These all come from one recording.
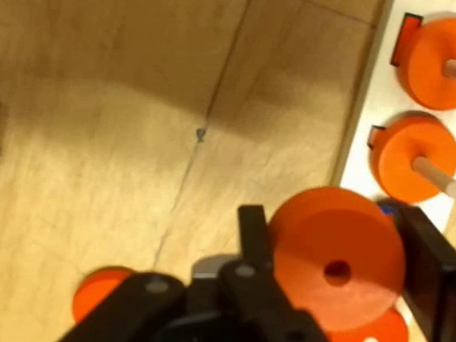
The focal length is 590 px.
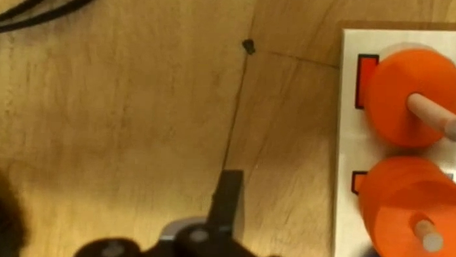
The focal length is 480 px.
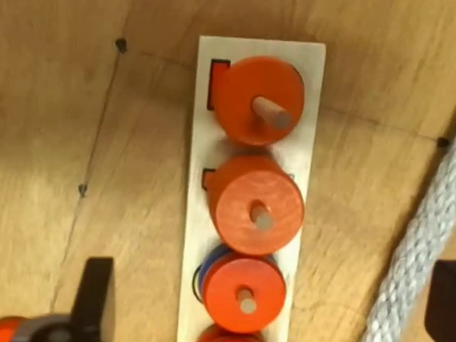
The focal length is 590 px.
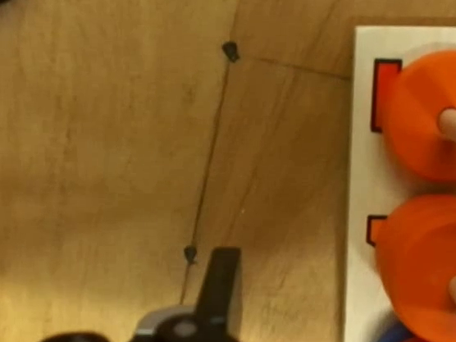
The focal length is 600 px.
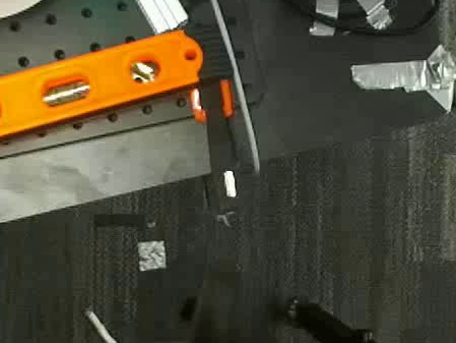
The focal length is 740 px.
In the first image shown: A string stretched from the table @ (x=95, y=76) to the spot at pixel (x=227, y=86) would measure 6 cm.
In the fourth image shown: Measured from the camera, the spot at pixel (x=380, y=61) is 18 cm away.
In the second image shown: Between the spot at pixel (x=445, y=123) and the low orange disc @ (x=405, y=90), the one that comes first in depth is the spot at pixel (x=445, y=123).
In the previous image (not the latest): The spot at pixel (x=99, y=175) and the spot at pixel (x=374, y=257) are 9 cm apart.
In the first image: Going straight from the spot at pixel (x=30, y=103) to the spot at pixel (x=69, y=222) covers 6 cm.
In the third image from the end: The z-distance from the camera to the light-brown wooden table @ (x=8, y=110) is 26 cm.
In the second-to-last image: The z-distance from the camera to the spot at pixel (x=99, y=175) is 20 cm.
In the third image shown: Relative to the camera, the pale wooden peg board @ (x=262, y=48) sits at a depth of 26 cm.
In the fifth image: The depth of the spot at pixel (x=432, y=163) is 145 cm.
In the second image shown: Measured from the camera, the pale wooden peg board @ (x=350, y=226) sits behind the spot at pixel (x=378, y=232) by 4 cm.
